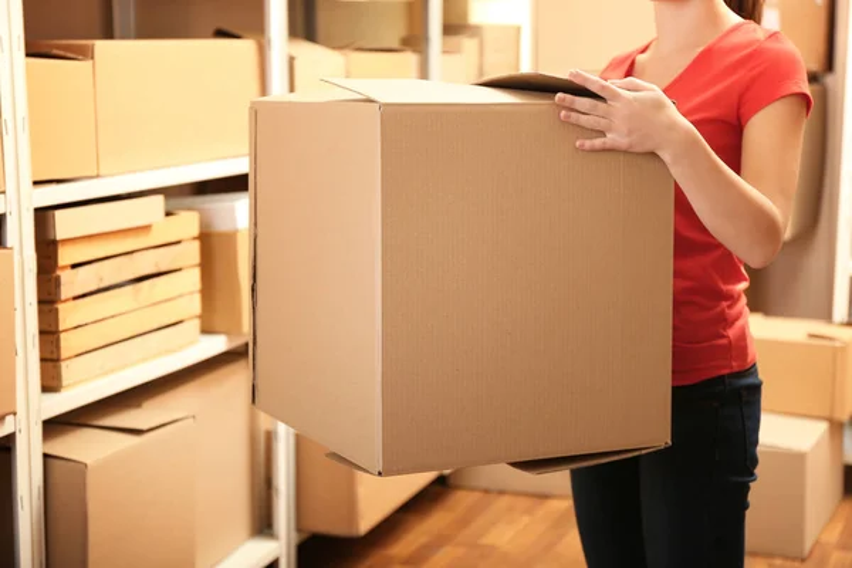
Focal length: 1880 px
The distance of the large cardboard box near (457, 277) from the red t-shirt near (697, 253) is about 0.59 m.
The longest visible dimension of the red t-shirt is 0.53 m.
